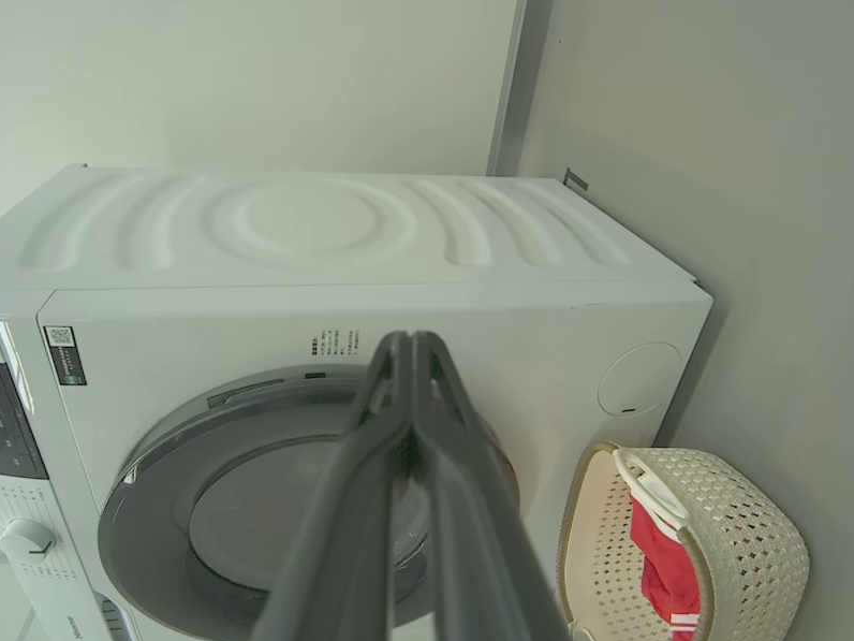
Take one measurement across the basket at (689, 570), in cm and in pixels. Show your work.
True span ≈ 27.6 cm
Endpoints: (558, 561), (806, 578)
Span in the image = √((806 - 558)² + (578 - 561)²) = 249 px
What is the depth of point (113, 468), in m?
0.546
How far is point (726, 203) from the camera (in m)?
0.572
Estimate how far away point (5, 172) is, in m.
0.920
